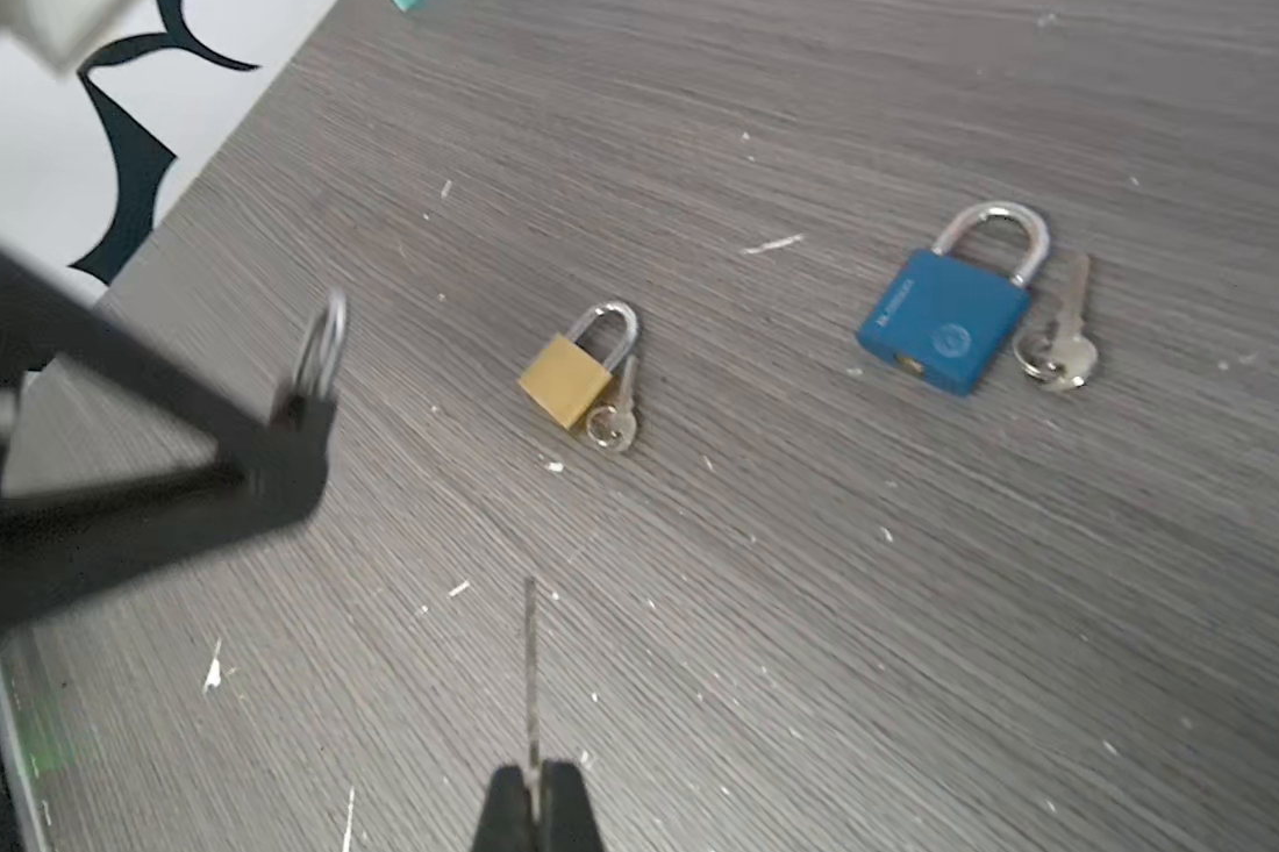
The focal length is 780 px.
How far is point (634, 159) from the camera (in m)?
0.363
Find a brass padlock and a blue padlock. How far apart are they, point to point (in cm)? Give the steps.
Brass padlock: pixel (566, 380), depth ≈ 31.1 cm
Blue padlock: pixel (947, 312), depth ≈ 24.4 cm
Gap across the image ≈ 11.9 cm
Depth gap = 31.1 − 24.4 = 6.7 cm
Straight-line distance = √(gap across the image² + depth gap²) = √(11.9² + 6.7²) = 13.7 cm
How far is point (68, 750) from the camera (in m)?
0.369
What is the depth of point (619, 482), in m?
0.290
